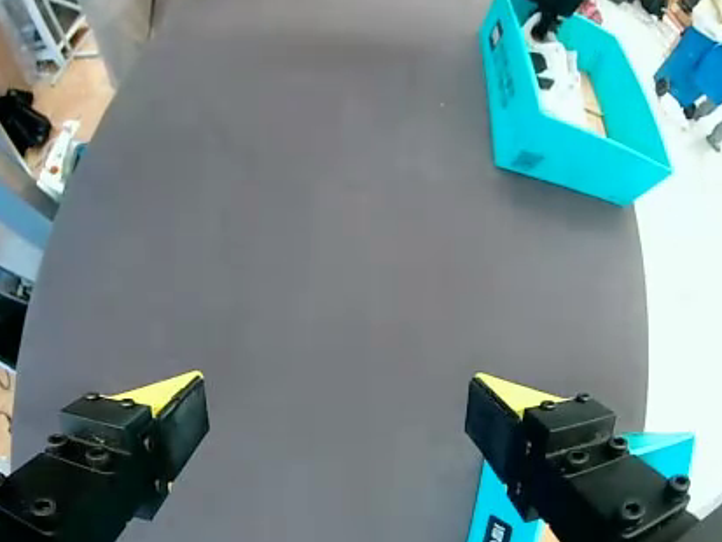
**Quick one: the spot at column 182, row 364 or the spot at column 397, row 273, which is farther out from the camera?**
the spot at column 397, row 273

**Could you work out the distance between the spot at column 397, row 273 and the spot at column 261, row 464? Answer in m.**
0.285m

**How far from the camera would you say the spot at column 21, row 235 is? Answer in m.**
0.556m

